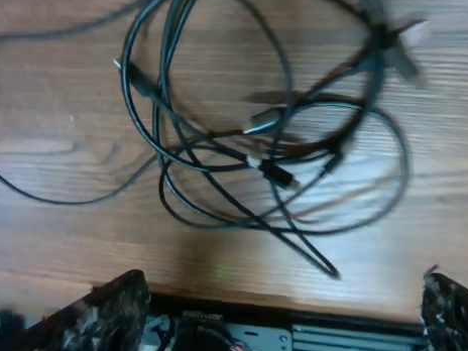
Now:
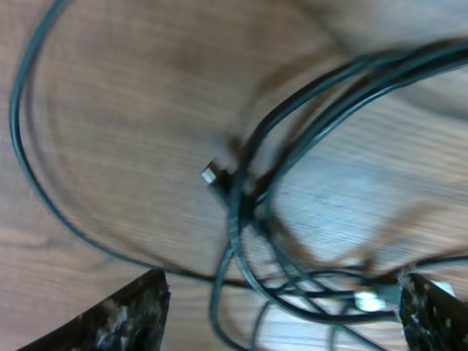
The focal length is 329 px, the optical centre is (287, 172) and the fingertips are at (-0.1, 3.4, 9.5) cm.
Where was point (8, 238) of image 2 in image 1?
[50, 149]
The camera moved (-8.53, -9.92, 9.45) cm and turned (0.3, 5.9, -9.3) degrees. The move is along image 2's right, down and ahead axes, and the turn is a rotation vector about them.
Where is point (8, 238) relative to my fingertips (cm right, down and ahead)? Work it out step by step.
Match in image 1: (50, 149)
Lens distortion: small
Without the rotation = (50, 149) rotated by (-0.3, -5.9, 9.3) degrees = (2, 105)
Parallax in y = 105 - 238 = -133 px
Pixels from centre = 105 - 172 = -67 px
Depth = (focal length × move down - pixels from centre × move ahead) / parallax = (329 × (-9.92) - (-67) × 9.45) / (-133) = (-3263.68 - (-633.15)) / (-133) = -2630.53 / (-133) = 19.8 cm
Right of the camera ≈ -17.0 cm
Down from the camera ≈ 4.0 cm
Offset = (right, down, depth) - fingertips = (-17.0, 4.0, 19.8) - (-0.1, 3.4, 9.5) = (-16.9, 0.6, 10.3) cm
Would closing now pinch that exact spot? no
